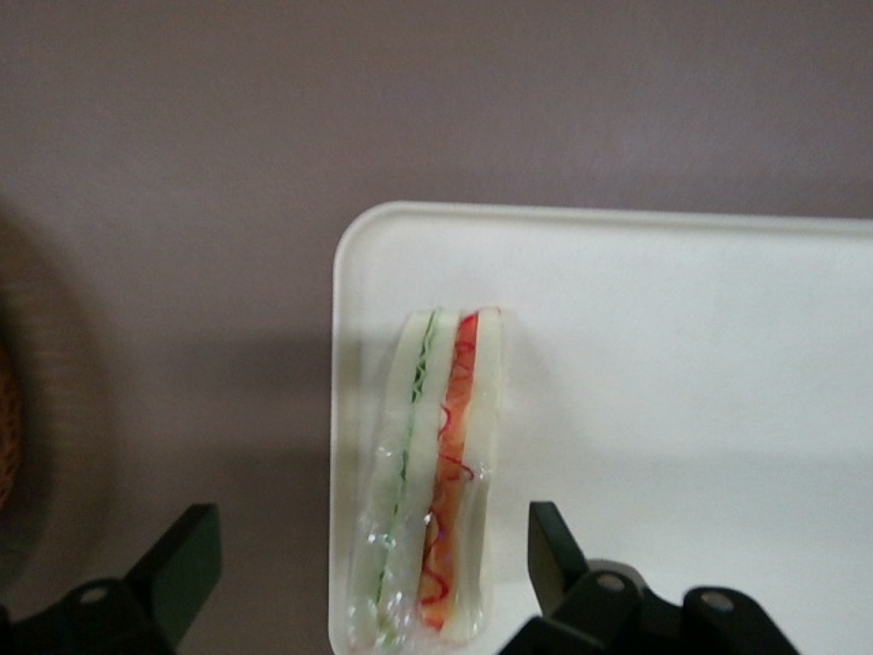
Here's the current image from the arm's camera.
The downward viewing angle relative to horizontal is 80 degrees.
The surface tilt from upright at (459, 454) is 49 degrees.
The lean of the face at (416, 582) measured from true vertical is 79 degrees.
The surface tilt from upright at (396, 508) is 61 degrees.
